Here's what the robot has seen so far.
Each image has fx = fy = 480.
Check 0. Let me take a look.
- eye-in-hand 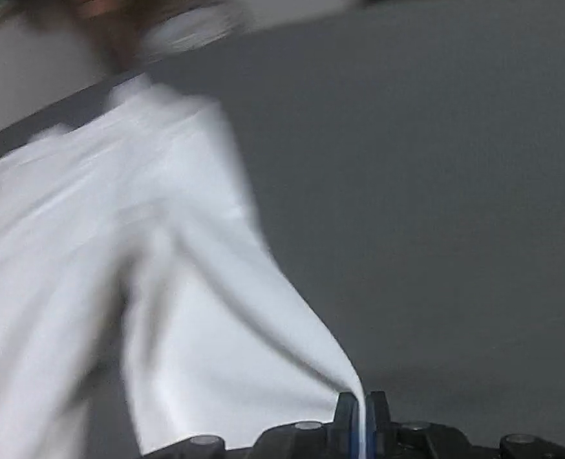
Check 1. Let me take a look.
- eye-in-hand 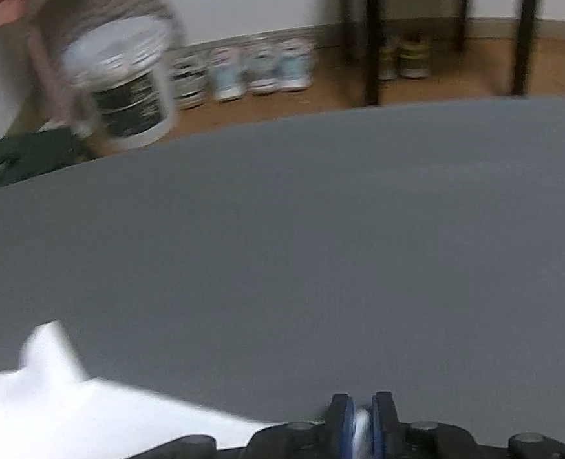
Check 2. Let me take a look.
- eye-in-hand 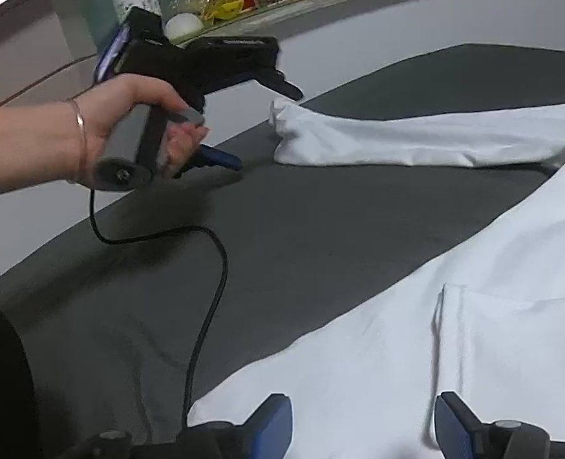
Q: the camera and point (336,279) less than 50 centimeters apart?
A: yes
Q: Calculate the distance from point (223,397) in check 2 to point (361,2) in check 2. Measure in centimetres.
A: about 68.7 centimeters
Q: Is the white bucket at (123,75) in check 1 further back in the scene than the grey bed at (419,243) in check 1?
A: yes
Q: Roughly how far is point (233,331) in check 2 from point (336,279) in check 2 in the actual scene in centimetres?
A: about 7.9 centimeters
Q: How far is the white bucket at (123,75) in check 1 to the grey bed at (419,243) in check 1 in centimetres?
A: about 101.1 centimeters
